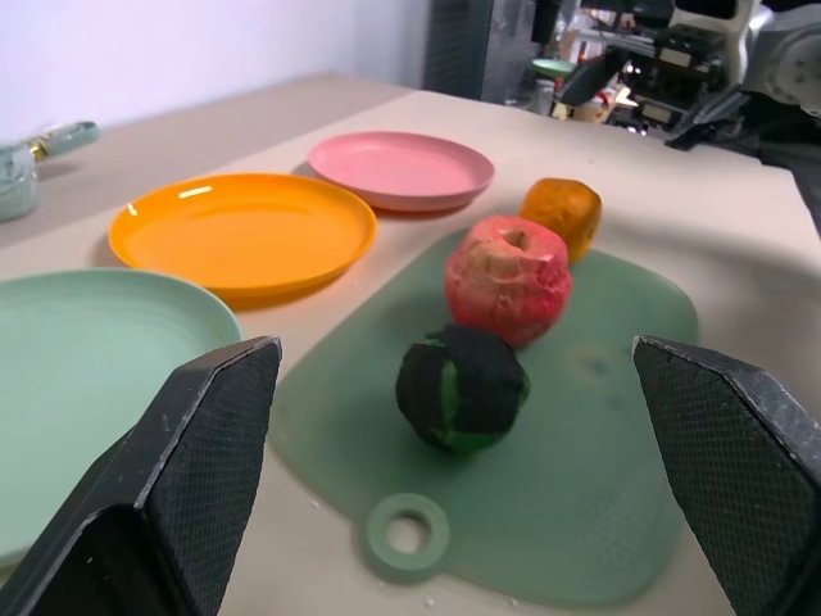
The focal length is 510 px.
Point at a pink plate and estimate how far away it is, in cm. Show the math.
Pixel: (403, 172)
Edge pixels: (311, 164), (491, 179)
Size in the image = √((491 − 311)² + (179 − 164)²) = 181 px
True size ≈ 18.3 cm
Depth = focal length × true size ÷ size in the image = 510 × 18.3 ÷ 181 = 51.6 cm
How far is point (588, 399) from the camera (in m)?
0.281
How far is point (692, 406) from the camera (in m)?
0.080
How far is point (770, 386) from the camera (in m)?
0.071
